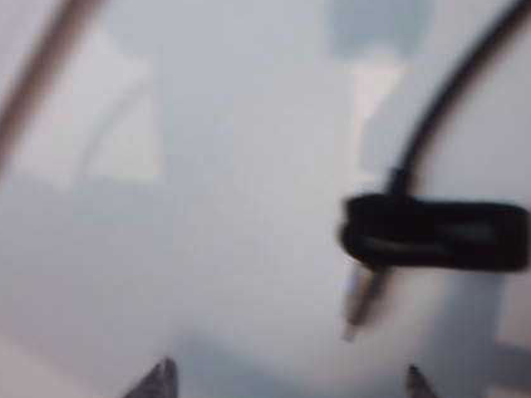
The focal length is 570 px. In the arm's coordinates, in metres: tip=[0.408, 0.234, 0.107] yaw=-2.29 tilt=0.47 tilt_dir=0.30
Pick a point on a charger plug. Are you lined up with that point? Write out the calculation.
Charger plug: pixel (360, 306)
Going straight down, the gripper lands at: (391, 247)
Error right in the picture ~ -0.010 m
Error up in the picture ~ -0.025 m
Picture right, in the arm's axes = (cos(yaw), sin(yaw)) = (cos(-2.29), sin(-2.29)) = (-0.659, -0.752)
Picture up, in the arm's axes = (-sin(yaw), cos(yaw)) = (0.752, -0.659)
Move = error right * picture right + error up * picture up = -0.010 * (-0.659, -0.752) + (-0.025) * (0.752, -0.659) = (-0.012, 0.024) m
Goal = tip + move = (0.408, 0.234) + (-0.012, 0.024) = (0.396, 0.258) m
Distance to move = sqrt((-0.012)**2 + 0.024**2) = 0.027 m
Lined up (within 0.02 m)? 0.027 >= 0.02, so no
